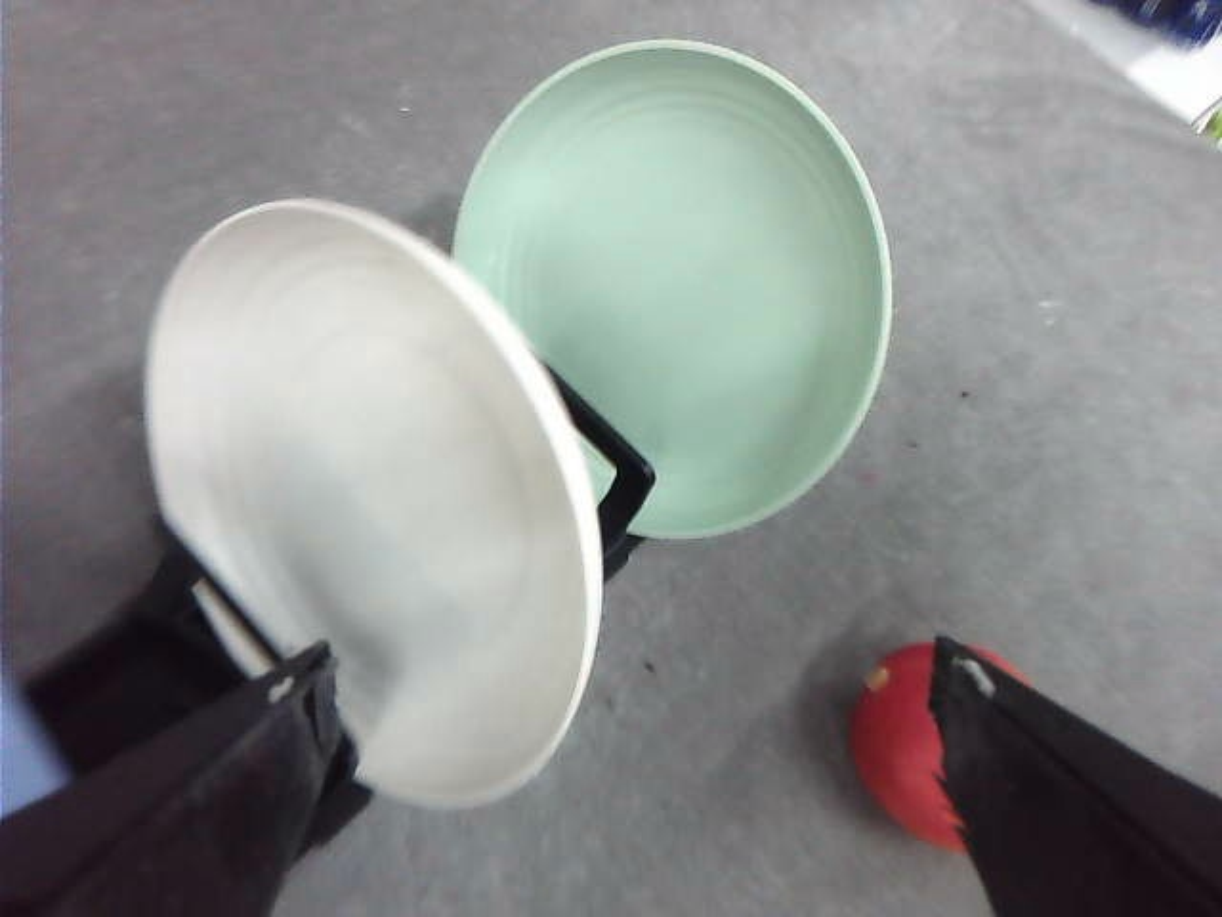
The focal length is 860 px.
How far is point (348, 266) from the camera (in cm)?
28.6
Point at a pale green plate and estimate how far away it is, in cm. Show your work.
Position in the image: (669, 218)
Edges: (565, 68), (826, 470)
Size in pixels = sqrt((826 - 565)^2 + (470 - 68)^2) = 479 px
True size: about 20.0 cm
Depth = focal length * true size / size in pixels = 860 * 20.0 / 479 = 35.9 cm
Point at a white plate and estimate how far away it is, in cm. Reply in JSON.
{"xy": [371, 469], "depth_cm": 31.7}
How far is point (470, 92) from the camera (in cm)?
54.6
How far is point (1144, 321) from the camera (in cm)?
56.6
